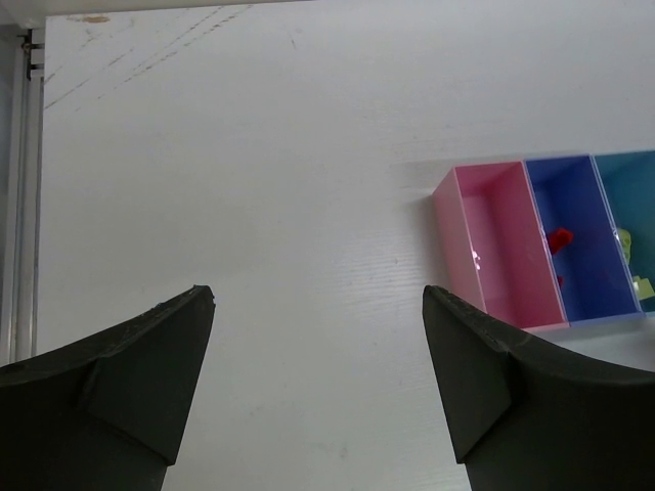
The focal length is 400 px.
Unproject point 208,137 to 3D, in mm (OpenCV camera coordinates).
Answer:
(-140, -130, 456)

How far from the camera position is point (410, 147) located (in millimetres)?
471

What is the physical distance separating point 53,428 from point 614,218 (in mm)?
551

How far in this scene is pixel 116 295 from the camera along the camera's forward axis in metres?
0.403

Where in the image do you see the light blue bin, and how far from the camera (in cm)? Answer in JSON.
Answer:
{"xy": [635, 174], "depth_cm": 43.3}

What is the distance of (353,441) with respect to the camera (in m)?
0.384

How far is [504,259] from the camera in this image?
1.436ft

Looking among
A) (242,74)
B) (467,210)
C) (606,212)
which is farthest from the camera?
(242,74)

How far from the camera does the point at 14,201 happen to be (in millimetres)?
429

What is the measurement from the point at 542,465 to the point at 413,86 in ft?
1.616

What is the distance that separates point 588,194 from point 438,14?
0.307 metres

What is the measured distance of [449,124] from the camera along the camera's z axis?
19.01 inches

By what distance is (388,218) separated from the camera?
44.6cm

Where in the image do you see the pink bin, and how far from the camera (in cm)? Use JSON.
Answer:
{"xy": [491, 246], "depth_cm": 44.3}

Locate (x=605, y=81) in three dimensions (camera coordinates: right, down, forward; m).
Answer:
(0.359, -0.222, 0.517)

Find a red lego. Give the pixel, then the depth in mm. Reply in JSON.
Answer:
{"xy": [559, 241], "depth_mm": 427}

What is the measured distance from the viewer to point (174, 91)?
46.9cm

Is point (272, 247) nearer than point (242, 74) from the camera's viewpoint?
Yes

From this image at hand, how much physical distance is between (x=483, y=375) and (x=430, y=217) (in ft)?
1.227

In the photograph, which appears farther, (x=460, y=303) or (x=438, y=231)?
(x=438, y=231)
